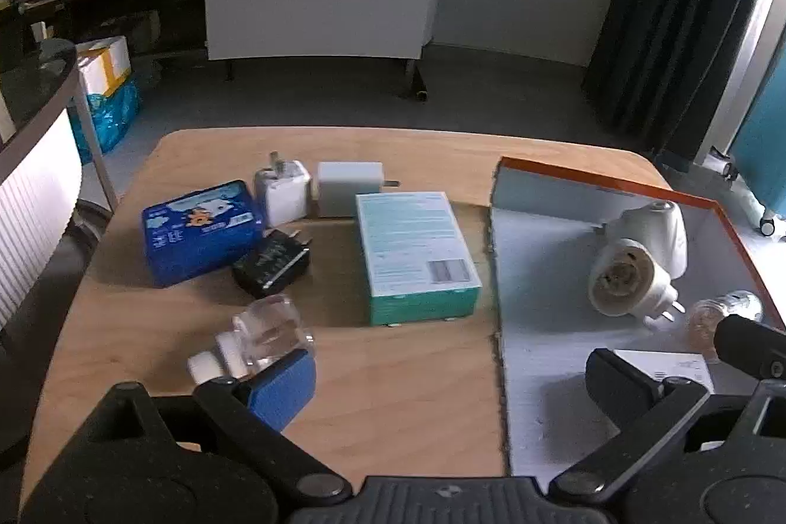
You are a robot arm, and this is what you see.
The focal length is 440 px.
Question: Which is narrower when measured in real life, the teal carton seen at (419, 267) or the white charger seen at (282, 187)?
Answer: The white charger.

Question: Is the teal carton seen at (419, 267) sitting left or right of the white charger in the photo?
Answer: Right.

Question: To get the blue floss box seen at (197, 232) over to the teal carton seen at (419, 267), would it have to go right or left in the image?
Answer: Right.

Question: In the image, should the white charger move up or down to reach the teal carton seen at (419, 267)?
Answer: Down.

